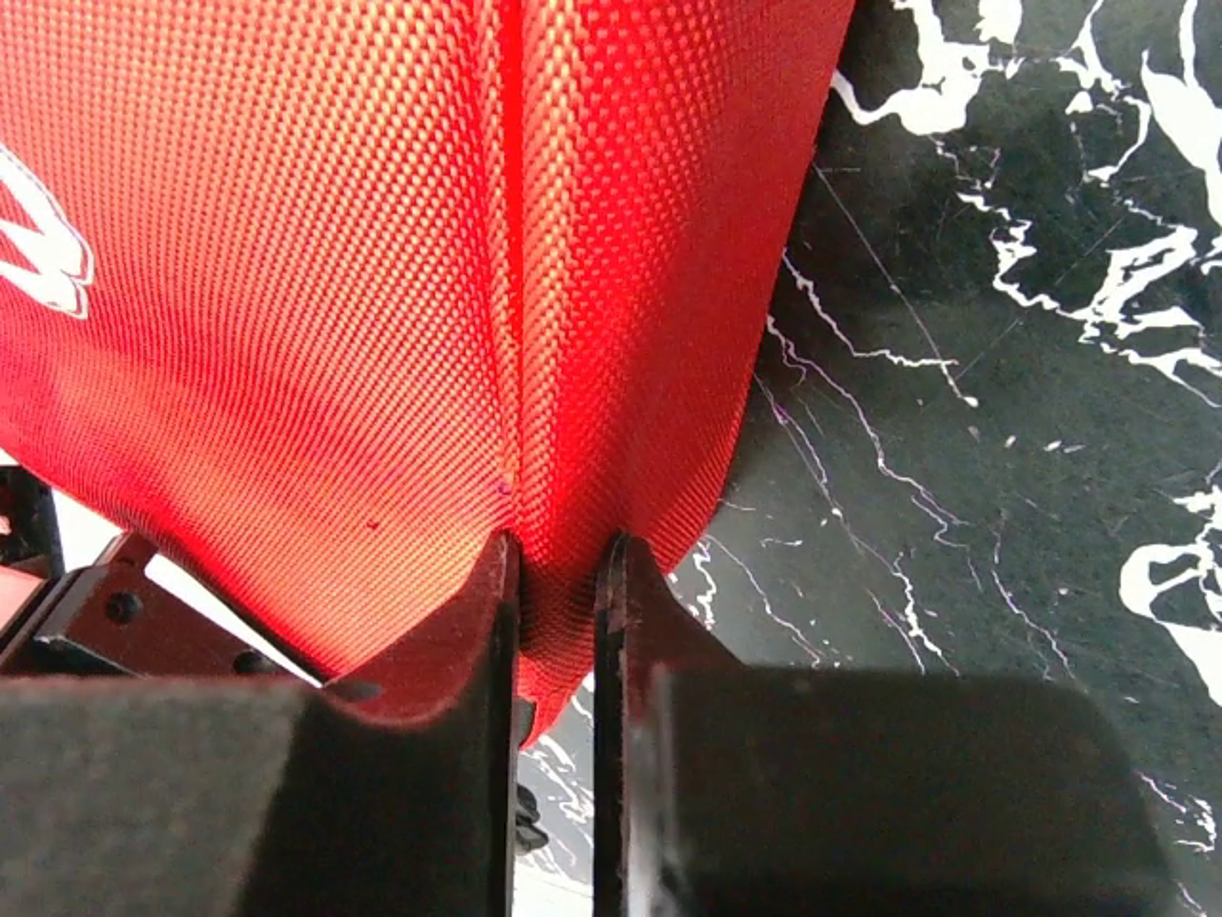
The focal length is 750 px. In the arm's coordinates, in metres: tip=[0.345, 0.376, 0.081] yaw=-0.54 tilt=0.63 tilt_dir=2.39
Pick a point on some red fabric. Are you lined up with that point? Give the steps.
Red fabric: pixel (375, 285)
Where the gripper would land if lowered vertically: (726, 389)
Error right in the image ≈ -0.027 m
Error up in the image ≈ 0.056 m
Image right, in the arm's axes = (cos(yaw), sin(yaw)) = (cos(-0.54), sin(-0.54)) = (0.858, -0.514)
Image up, in the arm's axes = (-sin(yaw), cos(yaw)) = (0.514, 0.858)
Move = error right × image right + error up × image up = -0.027 × (0.858, -0.514) + 0.056 × (0.514, 0.858) = (0.006, 0.062) m
Goal = tip + move = (0.345, 0.376) + (0.006, 0.062) = (0.351, 0.438) m
Length of the move = √(0.006² + 0.062²) = 0.062 m
Lined up (within 0.02 m)? 0.062 ≥ 0.02, so no
